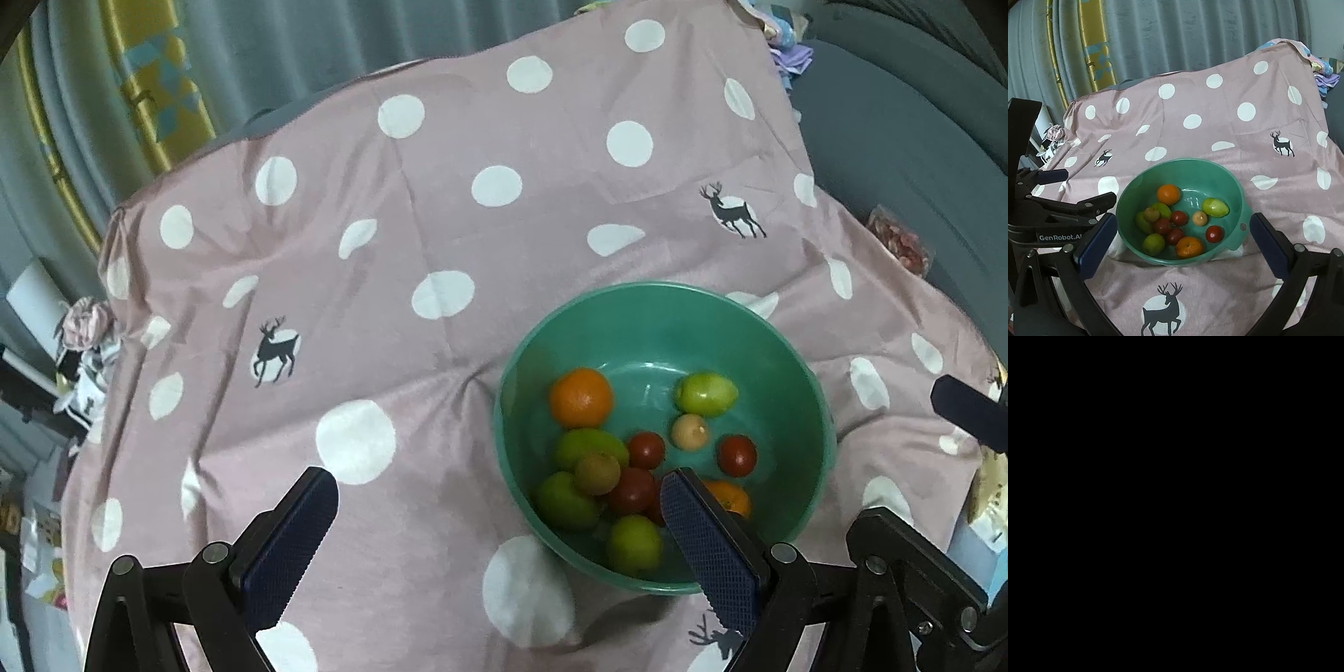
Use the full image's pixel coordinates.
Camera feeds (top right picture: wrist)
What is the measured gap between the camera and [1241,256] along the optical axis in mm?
214

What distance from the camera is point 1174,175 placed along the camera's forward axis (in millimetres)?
329

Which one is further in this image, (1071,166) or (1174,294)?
(1071,166)

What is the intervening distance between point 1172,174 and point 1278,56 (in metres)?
0.567

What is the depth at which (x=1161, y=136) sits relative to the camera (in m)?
0.553

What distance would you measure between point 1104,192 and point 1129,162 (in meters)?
0.127

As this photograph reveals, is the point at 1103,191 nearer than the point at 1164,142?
Yes

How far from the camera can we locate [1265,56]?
418mm

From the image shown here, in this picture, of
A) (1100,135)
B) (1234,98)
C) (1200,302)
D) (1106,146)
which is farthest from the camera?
(1100,135)

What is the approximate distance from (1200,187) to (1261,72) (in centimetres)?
48.8

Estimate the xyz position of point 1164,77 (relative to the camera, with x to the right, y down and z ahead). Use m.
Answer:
(-0.053, -0.388, 0.601)

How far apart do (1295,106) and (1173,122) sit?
453 mm

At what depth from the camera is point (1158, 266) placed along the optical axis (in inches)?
8.47

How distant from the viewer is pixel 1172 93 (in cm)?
59.9

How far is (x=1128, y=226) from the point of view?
255 millimetres

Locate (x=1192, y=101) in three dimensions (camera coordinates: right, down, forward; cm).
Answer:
(6.2, -26.2, 58.1)

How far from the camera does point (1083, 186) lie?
1.322 ft

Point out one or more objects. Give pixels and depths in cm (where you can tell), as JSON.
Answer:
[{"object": "green bowl", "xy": [1185, 163], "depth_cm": 31.7}, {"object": "pink polka-dot cloth", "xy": [1210, 116], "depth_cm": 55.5}, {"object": "yellow patterned strip", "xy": [1094, 39]}]
